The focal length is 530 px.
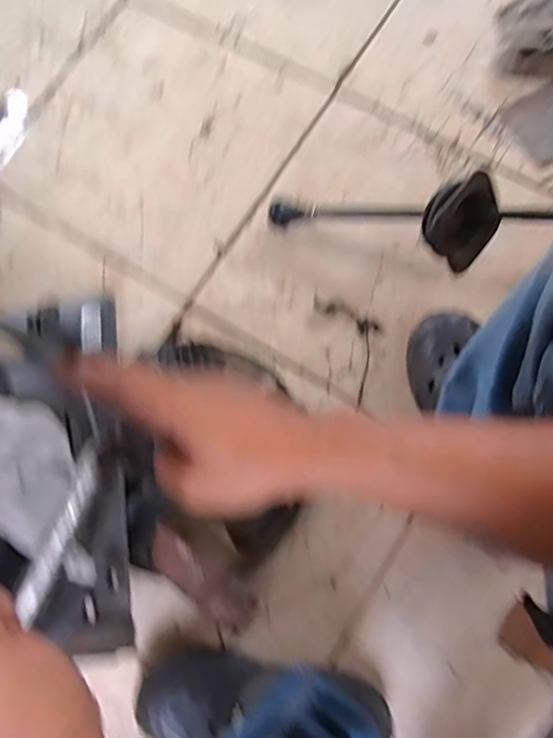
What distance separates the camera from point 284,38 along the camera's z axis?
826 mm

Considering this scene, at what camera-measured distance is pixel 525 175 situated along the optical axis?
29.17 inches

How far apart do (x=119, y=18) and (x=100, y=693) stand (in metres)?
0.949

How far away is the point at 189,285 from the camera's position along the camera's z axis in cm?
74.6

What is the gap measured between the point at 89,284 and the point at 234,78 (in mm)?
382

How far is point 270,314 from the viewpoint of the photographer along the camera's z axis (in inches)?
28.81

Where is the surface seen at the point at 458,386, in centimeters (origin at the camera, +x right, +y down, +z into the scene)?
(19.1, 1.8, 55.9)

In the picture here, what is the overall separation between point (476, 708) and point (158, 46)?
1012mm

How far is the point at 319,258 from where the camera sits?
0.734 meters

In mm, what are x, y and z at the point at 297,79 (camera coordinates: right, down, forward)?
(32, -431, 791)

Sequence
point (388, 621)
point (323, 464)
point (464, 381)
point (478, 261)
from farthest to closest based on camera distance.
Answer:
1. point (478, 261)
2. point (388, 621)
3. point (464, 381)
4. point (323, 464)

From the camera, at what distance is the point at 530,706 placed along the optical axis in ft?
2.059

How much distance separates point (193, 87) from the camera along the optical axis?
80.5 cm

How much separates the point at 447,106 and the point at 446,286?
0.912ft

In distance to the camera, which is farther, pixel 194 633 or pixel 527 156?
pixel 527 156

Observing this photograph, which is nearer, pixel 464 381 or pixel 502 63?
pixel 464 381

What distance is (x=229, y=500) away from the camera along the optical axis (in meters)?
0.293

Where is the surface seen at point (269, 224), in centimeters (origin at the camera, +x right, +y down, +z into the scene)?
(-1.0, -20.0, 73.8)

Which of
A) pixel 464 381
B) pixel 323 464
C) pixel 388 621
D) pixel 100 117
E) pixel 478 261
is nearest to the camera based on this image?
pixel 323 464

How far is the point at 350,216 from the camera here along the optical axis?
72.0 centimetres

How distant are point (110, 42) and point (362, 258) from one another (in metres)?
0.522

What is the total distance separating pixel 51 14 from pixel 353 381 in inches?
28.93

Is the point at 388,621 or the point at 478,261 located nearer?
the point at 388,621
